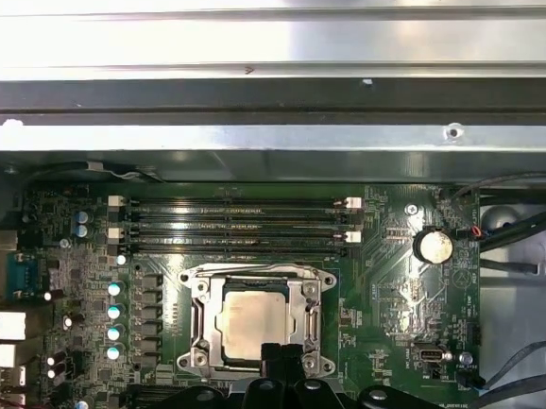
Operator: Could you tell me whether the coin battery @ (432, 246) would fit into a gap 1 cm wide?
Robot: no
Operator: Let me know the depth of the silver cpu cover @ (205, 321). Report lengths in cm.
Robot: 24.0 cm
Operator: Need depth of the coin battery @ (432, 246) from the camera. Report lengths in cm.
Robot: 23.4 cm
